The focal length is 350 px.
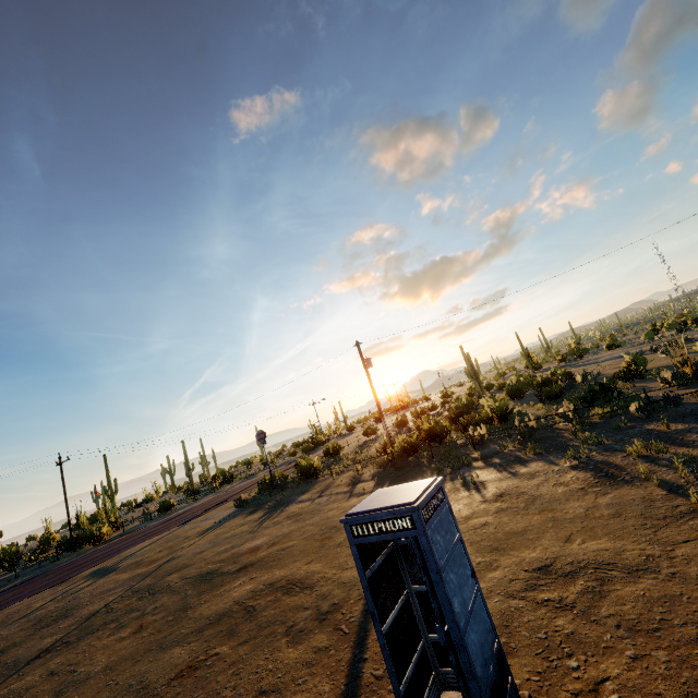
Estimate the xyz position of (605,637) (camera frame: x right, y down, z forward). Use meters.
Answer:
(3.44, 3.86, 4.68)

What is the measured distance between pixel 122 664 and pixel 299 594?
4.36 meters

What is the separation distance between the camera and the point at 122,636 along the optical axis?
977 cm

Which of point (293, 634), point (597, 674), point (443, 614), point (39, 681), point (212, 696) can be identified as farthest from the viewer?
point (39, 681)

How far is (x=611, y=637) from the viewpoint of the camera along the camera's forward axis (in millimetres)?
4645

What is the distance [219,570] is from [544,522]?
10.8 m

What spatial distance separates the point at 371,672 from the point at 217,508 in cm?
2562

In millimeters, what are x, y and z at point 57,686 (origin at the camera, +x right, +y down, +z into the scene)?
(-6923, 8010, 8281)

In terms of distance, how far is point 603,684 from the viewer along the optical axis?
4047mm

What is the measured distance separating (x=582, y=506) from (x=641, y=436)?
19.2 ft

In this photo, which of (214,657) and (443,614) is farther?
(214,657)

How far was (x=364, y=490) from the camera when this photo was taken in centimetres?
1745

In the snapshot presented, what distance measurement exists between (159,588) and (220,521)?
8.72m

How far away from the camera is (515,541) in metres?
8.02

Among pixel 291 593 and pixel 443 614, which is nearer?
pixel 443 614

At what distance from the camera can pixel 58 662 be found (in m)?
9.44

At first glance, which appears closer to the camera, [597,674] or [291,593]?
[597,674]

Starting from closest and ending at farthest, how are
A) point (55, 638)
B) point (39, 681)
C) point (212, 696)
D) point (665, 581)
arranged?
1. point (665, 581)
2. point (212, 696)
3. point (39, 681)
4. point (55, 638)

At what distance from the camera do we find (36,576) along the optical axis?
77.7 feet

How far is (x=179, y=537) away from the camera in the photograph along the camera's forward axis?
2088cm

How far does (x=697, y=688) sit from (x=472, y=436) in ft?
50.8

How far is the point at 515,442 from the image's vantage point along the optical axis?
16812mm

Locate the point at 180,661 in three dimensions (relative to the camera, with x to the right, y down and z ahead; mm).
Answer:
(-3631, 6732, 7520)
